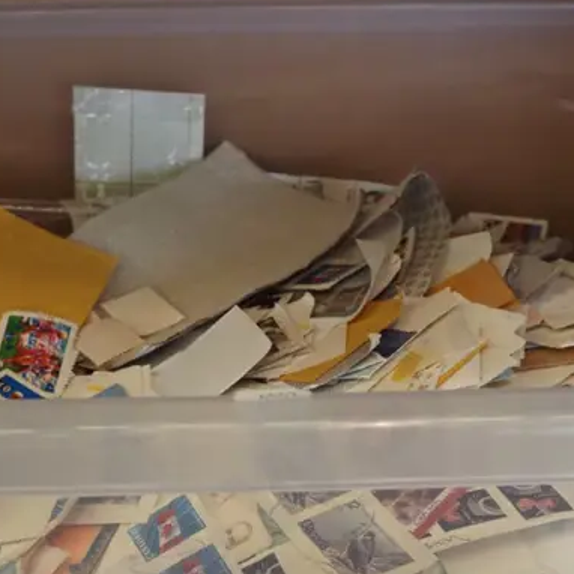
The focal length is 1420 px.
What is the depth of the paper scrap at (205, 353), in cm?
42.0
